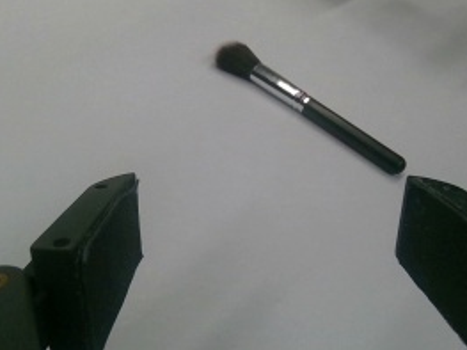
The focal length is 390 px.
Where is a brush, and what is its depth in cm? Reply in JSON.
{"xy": [237, 59], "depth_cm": 27.6}
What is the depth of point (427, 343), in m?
0.185
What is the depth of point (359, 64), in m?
0.315
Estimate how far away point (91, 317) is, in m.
0.073
